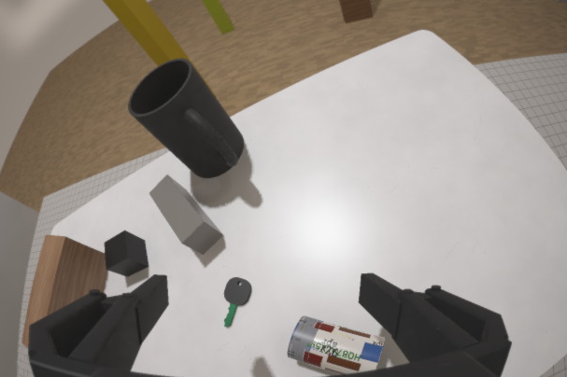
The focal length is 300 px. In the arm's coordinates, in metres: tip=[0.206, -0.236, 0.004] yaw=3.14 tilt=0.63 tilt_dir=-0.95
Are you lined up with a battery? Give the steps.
Battery: at (334, 347)
Where the gripper would land, going straight down: (304, 307)
Offset right in the image ≈ 0.027 m
Offset up in the image ≈ -0.032 m
Image right, in the arm's axes = (cos(yaw), sin(yaw)) = (cos(3.14), sin(3.14)) = (-1.000, 0.002)
Image up, in the arm's axes = (-sin(yaw), cos(yaw)) = (-0.002, -1.000)
Move = offset right × image right + offset up × image up = 0.027 × (-1.000, 0.002) + (-0.032) × (-0.002, -1.000) = (-0.027, 0.032) m
Target = tip + move = (0.206, -0.236) + (-0.027, 0.032) = (0.179, -0.204) m
Length of the move = √((-0.027)² + 0.032²) = 0.042 m
Lined up (within 0.02 m)? 0.042 ≥ 0.02, so no
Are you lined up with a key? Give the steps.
Key: at (235, 296)
Where the gripper would land, going straight down: (304, 307)
Offset right in the image ≈ -0.057 m
Offset up in the image ≈ 0.013 m
Image right, in the arm's axes = (cos(yaw), sin(yaw)) = (cos(3.14), sin(3.14)) = (-1.000, 0.002)
Image up, in the arm's axes = (-sin(yaw), cos(yaw)) = (-0.002, -1.000)
Move = offset right × image right + offset up × image up = -0.057 × (-1.000, 0.002) + 0.013 × (-0.002, -1.000) = (0.057, -0.013) m
Target = tip + move = (0.206, -0.236) + (0.057, -0.013) = (0.263, -0.249) m
Length of the move = √(0.057² + (-0.013)²) = 0.058 m
Lined up (within 0.02 m)? 0.058 ≥ 0.02, so no
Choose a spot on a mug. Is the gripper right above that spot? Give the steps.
Mug: at (181, 109)
Where the gripper would land, going straight down: (304, 307)
Offset right in the image ≈ -0.065 m
Offset up in the image ≈ 0.145 m
Image right, in the arm's axes = (cos(yaw), sin(yaw)) = (cos(3.14), sin(3.14)) = (-1.000, 0.002)
Image up, in the arm's axes = (-sin(yaw), cos(yaw)) = (-0.002, -1.000)
Move = offset right × image right + offset up × image up = -0.065 × (-1.000, 0.002) + 0.145 × (-0.002, -1.000) = (0.065, -0.145) m
Target = tip + move = (0.206, -0.236) + (0.065, -0.145) = (0.271, -0.381) m
Length of the move = √(0.065² + (-0.145)²) = 0.159 m
Lined up (within 0.02 m)? 0.159 ≥ 0.02, so no
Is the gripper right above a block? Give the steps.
Block: at (185, 216)
Where the gripper would land, going straight down: (304, 307)
Offset right in the image ≈ -0.092 m
Offset up in the image ≈ 0.080 m
Image right, in the arm's axes = (cos(yaw), sin(yaw)) = (cos(3.14), sin(3.14)) = (-1.000, 0.002)
Image up, in the arm's axes = (-sin(yaw), cos(yaw)) = (-0.002, -1.000)
Move = offset right × image right + offset up × image up = -0.092 × (-1.000, 0.002) + 0.080 × (-0.002, -1.000) = (0.092, -0.080) m
Target = tip + move = (0.206, -0.236) + (0.092, -0.080) = (0.298, -0.316) m
Length of the move = √(0.092² + (-0.080)²) = 0.122 m
Lined up (within 0.02 m)? 0.122 ≥ 0.02, so no
